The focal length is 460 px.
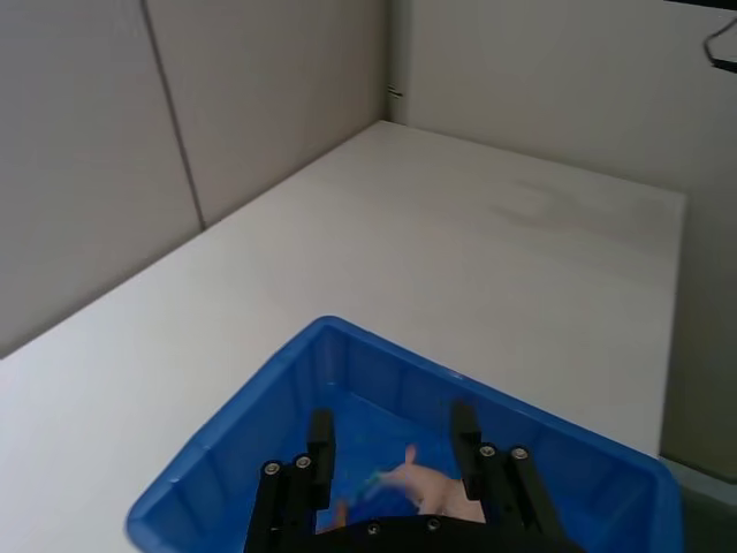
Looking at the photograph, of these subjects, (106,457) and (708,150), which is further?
(708,150)

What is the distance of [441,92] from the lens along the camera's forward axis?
746 millimetres

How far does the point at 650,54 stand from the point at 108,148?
647mm

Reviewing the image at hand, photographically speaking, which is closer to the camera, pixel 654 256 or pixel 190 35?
pixel 190 35

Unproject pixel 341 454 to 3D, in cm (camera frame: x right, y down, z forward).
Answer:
(-2.1, 13.1, 32.1)

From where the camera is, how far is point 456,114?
29.73 inches

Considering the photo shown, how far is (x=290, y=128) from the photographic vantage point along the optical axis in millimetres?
629

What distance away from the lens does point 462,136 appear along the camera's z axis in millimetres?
771

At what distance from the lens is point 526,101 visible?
0.69 meters

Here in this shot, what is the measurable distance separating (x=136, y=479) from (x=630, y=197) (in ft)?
2.16

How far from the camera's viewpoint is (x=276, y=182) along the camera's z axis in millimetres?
641

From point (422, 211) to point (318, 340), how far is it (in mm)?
308

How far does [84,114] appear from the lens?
0.39m

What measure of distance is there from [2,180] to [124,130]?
11.0 cm

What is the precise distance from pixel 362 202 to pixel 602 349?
0.34m

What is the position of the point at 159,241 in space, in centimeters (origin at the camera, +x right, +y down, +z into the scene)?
(-23.3, -3.2, 49.8)

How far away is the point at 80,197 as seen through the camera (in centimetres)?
40.6

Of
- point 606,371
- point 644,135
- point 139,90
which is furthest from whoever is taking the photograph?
point 644,135

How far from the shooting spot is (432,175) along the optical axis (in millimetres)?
662

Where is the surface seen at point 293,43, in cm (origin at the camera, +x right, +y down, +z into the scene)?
(-9.9, -28.9, 57.4)

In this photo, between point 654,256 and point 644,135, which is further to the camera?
point 644,135

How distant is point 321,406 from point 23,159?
0.31 metres

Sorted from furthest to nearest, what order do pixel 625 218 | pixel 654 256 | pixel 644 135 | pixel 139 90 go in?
pixel 644 135
pixel 625 218
pixel 654 256
pixel 139 90
